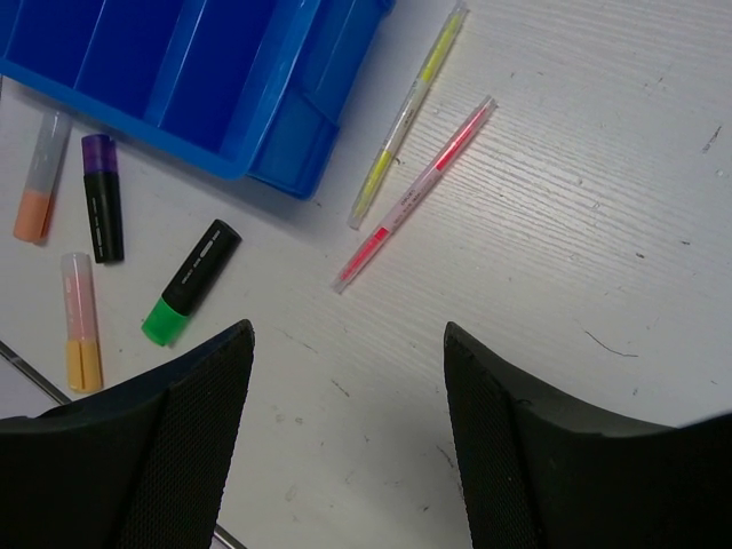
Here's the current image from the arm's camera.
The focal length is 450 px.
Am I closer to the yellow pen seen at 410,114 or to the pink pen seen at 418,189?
Closest is the pink pen.
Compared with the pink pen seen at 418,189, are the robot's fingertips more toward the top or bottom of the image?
The robot's fingertips are closer to the bottom edge than the pink pen seen at 418,189.
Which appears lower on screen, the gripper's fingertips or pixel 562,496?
Pixel 562,496 is lower in the photo.
